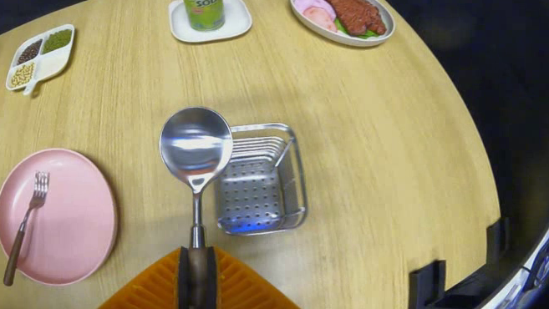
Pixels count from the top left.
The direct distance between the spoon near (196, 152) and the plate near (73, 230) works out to two hundred sixty millimetres.
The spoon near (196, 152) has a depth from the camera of one hundred fifty-four millimetres.
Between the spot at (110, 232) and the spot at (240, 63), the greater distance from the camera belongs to the spot at (240, 63).
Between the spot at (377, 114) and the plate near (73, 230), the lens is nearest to the plate near (73, 230).
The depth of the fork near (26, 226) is two hundred fifty-two millimetres.
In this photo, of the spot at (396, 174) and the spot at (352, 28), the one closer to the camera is the spot at (396, 174).
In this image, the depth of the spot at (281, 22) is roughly four hundred thirty-four millimetres.
